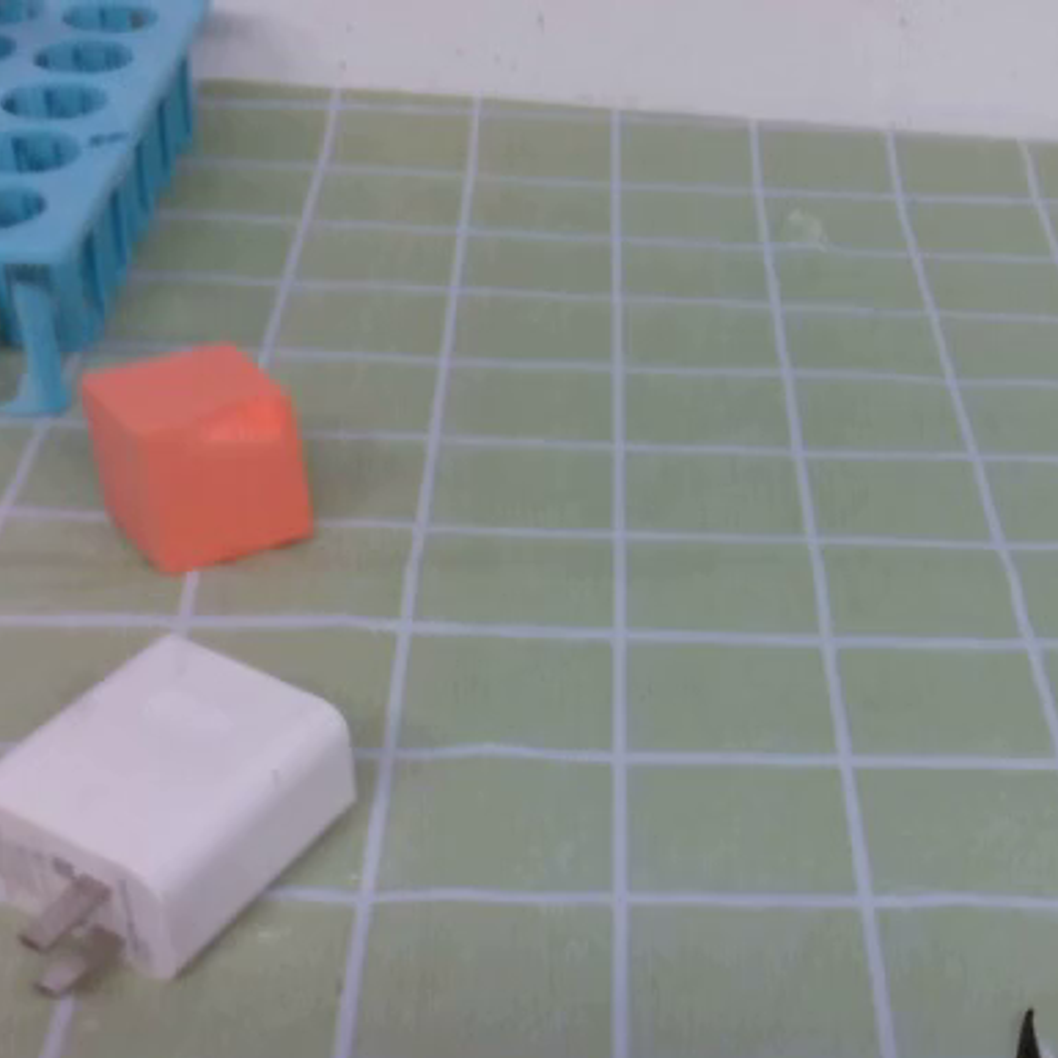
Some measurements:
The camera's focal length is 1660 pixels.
Question: Compare the white charger plug at pixel x=155, y=803 with the orange cube at pixel x=201, y=454: which one is closer to the camera?
A) the orange cube
B) the white charger plug
Answer: B

Question: Before I do anything, I need to know how wide the orange cube at pixel x=201, y=454 is.
A) 5.0 centimeters
B) 2.7 centimeters
C) 1.5 centimeters
D) 0.8 centimeters
Answer: A

Question: In the real world, how wide is the white charger plug at pixel x=155, y=803?
A) 6.4 centimeters
B) 10.3 centimeters
C) 16.4 centimeters
Answer: A

